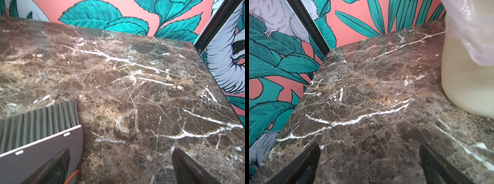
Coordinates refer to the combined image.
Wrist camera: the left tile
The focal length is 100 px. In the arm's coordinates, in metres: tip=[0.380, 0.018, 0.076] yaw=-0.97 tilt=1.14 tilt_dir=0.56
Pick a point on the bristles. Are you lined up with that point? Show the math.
Bristles: pixel (27, 121)
Where the gripper would land, going straight down: (114, 165)
Gap right in the picture: about -0.142 m
Gap up in the picture: about 0.054 m
Picture right, in the arm's axes = (cos(yaw), sin(yaw)) = (cos(-0.97), sin(-0.97)) = (0.565, -0.825)
Picture up, in the arm's axes = (-sin(yaw), cos(yaw)) = (0.825, 0.565)
Move = gap right * picture right + gap up * picture up = -0.142 * (0.565, -0.825) + 0.054 * (0.825, 0.565) = (-0.036, 0.148) m
Goal = tip + move = (0.380, 0.018) + (-0.036, 0.148) = (0.344, 0.166) m
Length of the move = sqrt((-0.036)^2 + 0.148^2) = 0.152 m
Lined up (within 0.02 m)? 0.152 >= 0.02, so no
